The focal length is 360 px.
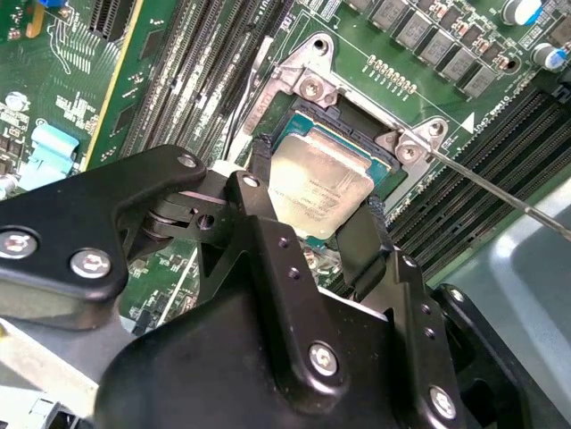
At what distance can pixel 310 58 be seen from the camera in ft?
0.416

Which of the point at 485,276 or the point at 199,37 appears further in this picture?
the point at 485,276

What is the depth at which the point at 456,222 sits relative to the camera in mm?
163

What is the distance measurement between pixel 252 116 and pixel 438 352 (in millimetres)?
104

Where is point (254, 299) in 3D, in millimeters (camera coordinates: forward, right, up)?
(75, -6, -18)

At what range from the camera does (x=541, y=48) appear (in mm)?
121

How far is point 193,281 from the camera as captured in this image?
19.6 cm

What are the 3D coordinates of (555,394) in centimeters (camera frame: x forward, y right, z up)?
(11.9, 9.2, -6.2)

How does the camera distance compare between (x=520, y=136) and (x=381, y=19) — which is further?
(x=520, y=136)

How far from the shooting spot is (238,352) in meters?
0.062

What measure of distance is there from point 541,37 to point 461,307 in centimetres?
9.6

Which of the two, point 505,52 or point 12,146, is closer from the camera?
point 505,52

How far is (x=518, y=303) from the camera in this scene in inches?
5.77

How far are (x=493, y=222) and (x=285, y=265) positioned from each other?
0.128 m

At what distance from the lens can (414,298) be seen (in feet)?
0.315

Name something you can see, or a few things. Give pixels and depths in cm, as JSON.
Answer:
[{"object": "thin metal locking lever", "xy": [498, 191], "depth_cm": 10.7}, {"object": "cpu", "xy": [323, 177], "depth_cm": 14.2}]

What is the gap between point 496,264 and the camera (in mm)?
164

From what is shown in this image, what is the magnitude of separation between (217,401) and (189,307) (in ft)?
0.534
